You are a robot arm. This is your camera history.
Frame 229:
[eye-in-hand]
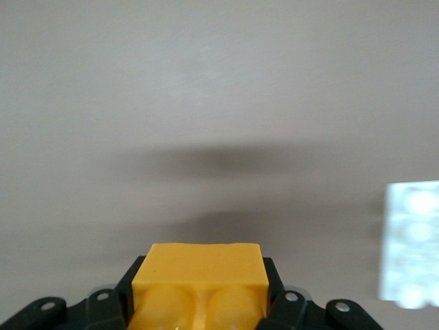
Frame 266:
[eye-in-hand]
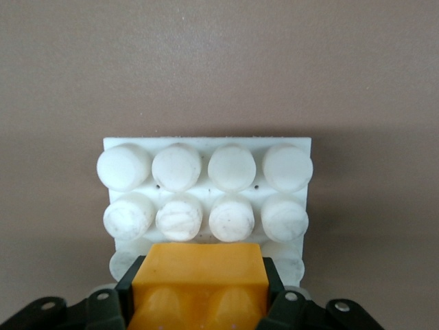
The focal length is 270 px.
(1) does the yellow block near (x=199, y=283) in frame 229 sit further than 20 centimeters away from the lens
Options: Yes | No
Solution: No
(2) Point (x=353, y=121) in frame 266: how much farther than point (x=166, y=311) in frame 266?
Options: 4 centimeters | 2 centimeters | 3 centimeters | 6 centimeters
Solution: 6 centimeters
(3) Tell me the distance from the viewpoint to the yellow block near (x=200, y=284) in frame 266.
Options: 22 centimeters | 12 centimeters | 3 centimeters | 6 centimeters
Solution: 12 centimeters
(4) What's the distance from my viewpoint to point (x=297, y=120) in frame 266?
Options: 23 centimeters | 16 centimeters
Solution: 16 centimeters
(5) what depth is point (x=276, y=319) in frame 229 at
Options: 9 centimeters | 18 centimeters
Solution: 9 centimeters
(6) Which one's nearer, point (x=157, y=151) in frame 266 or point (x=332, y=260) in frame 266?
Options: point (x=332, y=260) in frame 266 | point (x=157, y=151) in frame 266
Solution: point (x=157, y=151) in frame 266
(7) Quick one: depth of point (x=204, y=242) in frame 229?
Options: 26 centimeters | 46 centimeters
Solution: 26 centimeters
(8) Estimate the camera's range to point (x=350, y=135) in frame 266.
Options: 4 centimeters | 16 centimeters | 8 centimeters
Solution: 16 centimeters
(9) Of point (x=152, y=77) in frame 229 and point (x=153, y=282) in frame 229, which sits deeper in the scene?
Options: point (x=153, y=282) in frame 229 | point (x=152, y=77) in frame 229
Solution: point (x=152, y=77) in frame 229
